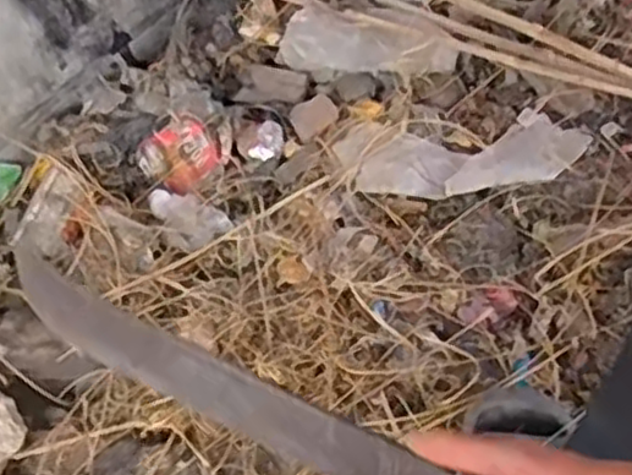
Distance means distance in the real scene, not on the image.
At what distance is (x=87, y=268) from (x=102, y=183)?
5.06 inches

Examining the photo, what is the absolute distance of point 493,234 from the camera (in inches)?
37.19

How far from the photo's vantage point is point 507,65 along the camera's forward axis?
1.086 meters

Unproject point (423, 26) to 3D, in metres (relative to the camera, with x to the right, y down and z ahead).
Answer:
(0.143, -0.271, 1.133)

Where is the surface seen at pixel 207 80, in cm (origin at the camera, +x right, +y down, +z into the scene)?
(-13.8, -19.5, 110.4)

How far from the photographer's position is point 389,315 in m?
0.914

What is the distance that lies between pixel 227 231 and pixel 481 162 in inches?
12.36

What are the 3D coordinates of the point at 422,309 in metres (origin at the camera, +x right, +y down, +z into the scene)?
(0.118, 0.082, 0.912)

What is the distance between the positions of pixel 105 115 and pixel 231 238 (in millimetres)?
238

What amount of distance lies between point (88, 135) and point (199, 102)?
0.147 metres

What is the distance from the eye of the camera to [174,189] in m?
1.088

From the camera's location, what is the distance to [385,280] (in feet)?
3.066

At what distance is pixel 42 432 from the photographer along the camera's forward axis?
0.879 meters

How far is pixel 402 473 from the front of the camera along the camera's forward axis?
0.343m

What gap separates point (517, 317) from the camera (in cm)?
88.4

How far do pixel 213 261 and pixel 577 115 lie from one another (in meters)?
0.478

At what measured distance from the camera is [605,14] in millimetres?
1103
